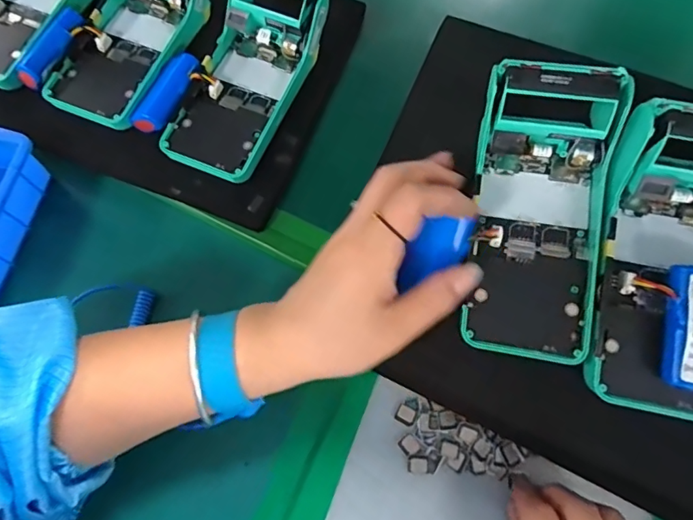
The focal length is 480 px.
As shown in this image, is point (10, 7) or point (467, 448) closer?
point (467, 448)

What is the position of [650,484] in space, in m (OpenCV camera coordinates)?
(0.193, 0.140, 0.326)

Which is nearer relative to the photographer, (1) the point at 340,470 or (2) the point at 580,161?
(2) the point at 580,161

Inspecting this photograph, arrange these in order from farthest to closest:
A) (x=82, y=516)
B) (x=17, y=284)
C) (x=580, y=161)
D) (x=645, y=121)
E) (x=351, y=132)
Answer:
1. (x=351, y=132)
2. (x=17, y=284)
3. (x=82, y=516)
4. (x=580, y=161)
5. (x=645, y=121)

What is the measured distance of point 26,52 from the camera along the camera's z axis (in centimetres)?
36.4

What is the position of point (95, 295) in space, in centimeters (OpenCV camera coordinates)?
(-17.2, 2.2, 33.4)

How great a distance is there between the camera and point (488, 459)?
34.1 centimetres

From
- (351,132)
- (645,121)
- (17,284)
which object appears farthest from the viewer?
(351,132)

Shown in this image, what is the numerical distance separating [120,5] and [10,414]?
34.1cm

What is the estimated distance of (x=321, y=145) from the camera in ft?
1.324

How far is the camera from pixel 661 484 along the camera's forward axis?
0.324 metres

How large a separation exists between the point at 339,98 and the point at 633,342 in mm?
290

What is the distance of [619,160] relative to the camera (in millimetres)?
278

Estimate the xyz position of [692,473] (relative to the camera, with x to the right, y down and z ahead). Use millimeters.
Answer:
(215, 130, 318)

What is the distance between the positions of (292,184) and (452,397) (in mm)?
198

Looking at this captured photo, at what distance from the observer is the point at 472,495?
13.19 inches

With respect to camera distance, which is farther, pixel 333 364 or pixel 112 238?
pixel 112 238

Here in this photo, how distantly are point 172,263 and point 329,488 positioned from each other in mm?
190

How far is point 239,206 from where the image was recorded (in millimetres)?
366

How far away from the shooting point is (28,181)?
0.354m

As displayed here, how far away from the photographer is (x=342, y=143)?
1.370ft

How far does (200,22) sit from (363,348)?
1.048 ft

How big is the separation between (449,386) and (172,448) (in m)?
0.189
